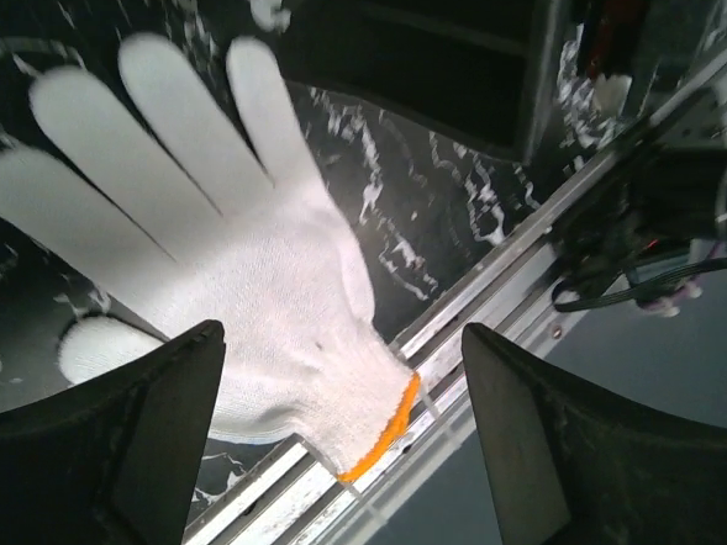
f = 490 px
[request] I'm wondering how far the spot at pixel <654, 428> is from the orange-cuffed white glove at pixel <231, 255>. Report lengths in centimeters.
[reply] 18.6cm
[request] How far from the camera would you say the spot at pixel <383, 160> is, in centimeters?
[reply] 25.3cm
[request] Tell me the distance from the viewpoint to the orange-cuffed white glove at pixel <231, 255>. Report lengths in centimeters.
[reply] 22.2cm
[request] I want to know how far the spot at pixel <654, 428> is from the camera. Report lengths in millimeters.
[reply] 70mm
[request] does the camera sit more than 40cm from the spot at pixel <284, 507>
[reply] no
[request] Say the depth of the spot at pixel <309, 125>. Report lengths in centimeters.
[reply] 22.9cm
